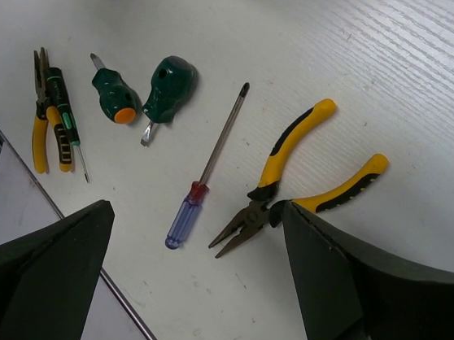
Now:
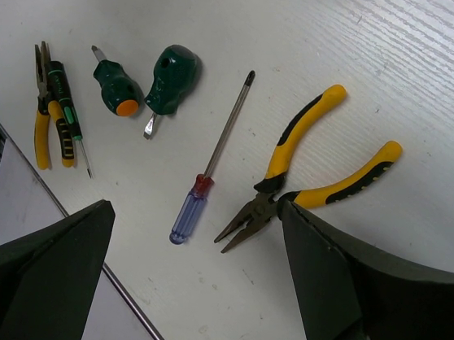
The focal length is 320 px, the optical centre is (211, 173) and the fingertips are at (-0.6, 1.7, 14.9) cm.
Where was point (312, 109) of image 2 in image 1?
[303, 121]
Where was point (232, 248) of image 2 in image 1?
[225, 253]
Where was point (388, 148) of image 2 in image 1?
[375, 160]
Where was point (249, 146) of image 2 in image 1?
[243, 155]
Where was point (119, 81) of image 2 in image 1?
[117, 89]
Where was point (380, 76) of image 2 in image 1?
[368, 91]
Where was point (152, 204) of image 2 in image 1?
[148, 209]
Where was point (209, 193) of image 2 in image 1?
[204, 200]
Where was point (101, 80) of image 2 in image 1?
[99, 88]
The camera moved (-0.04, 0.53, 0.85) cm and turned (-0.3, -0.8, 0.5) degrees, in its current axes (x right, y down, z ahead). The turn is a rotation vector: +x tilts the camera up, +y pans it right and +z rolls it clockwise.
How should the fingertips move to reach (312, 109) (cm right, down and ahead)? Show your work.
Match in image 1: (303, 121)
Lens distortion: small
Corrected for the turn = (303, 121) rotated by (0.3, 0.8, -0.5) degrees = (307, 118)
Parallax in y = 118 - 109 = 9 px, too small to triangulate
Depth ≈ 21.8 cm
Right of the camera = (x - centre x) · depth / focal length = (312 - 211) · 21.8 / 320 = 6.9 cm
Down from the camera = (y - centre y) · depth / focal length = (109 - 173) · 21.8 / 320 = -4.4 cm
Offset = (right, down, depth) - fingertips = (6.9, -4.4, 21.8) - (-0.6, 1.7, 14.9) = (7.5, -6.1, 6.9) cm
Between the fingers? no
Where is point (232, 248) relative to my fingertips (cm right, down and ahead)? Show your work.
Match in image 1: (225, 253)
Lens distortion: small
Corrected for the turn = (225, 253) rotated by (0.3, 0.8, -0.5) degrees = (230, 251)
Parallax in y = 251 - 248 = 3 px, too small to triangulate
Depth ≈ 28.7 cm
Right of the camera = (x - centre x) · depth / focal length = (232 - 211) · 28.7 / 320 = 1.9 cm
Down from the camera = (y - centre y) · depth / focal length = (248 - 173) · 28.7 / 320 = 6.7 cm
Offset = (right, down, depth) - fingertips = (1.9, 6.7, 28.7) - (-0.6, 1.7, 14.9) = (2.5, 5.0, 13.8) cm
Between the fingers? no
